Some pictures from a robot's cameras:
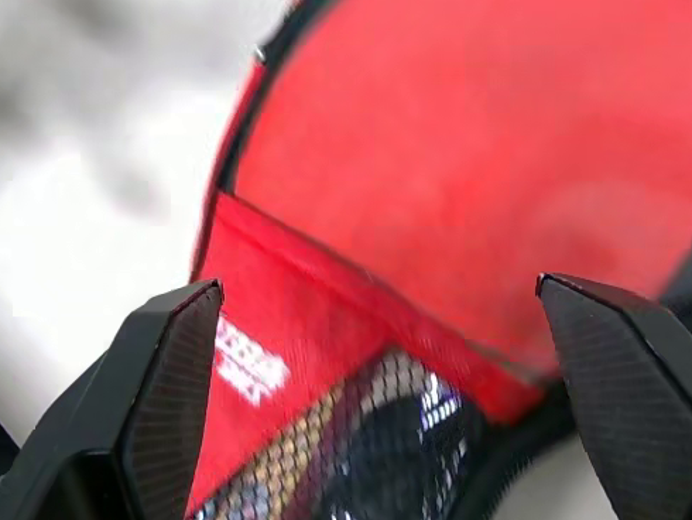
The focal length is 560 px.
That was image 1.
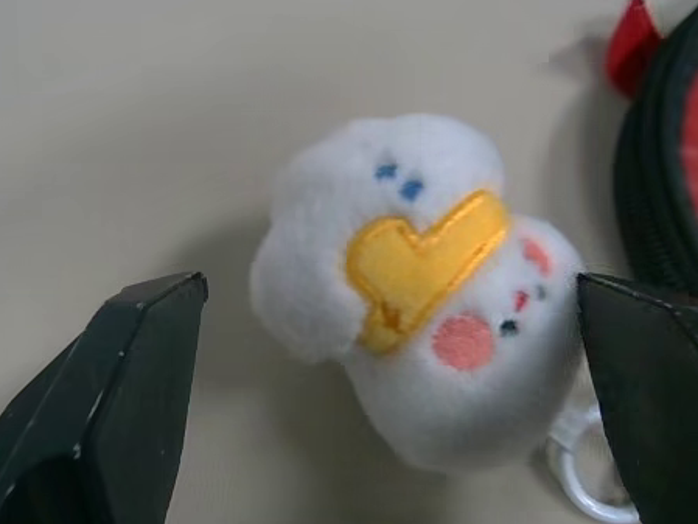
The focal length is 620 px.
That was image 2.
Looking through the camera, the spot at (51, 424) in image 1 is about 6.1 centimeters away.
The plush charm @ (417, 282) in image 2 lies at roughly 9.9 centimeters from the camera.
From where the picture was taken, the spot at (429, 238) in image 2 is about 10.0 centimeters away.
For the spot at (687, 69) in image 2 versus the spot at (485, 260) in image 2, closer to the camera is the spot at (485, 260) in image 2.
